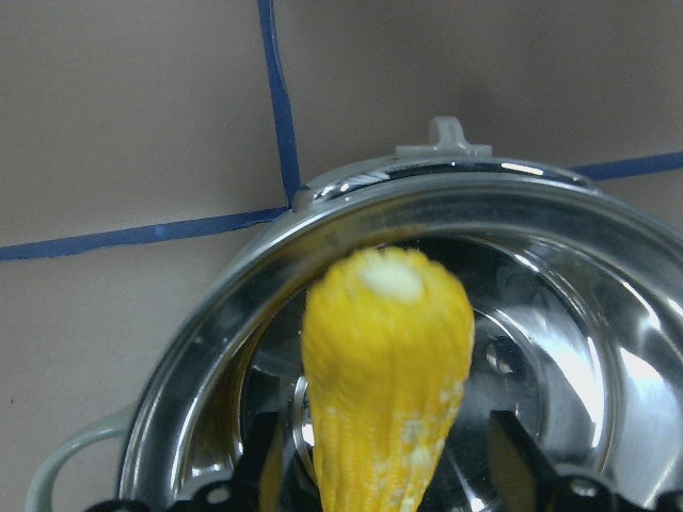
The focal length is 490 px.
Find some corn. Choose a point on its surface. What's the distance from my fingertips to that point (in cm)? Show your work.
Where the fingertips would meet: at (382, 435), depth ~ 16.0 cm
Corn: at (387, 333), depth ~ 16.0 cm
Forward = object depth - fingertip depth = 16.0 - 16.0 = 0.0 cm
Right of the fingertips ~ 0.2 cm
Down from the fingertips ~ -3.3 cm
Total distance = sqrt(forward**2 + right**2 + down**2) = sqrt(0.0**2 + 0.2**2 + (-3.3)**2) = 3.3 cm
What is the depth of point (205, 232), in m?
0.289
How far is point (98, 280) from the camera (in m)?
0.290
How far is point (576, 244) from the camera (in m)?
0.168
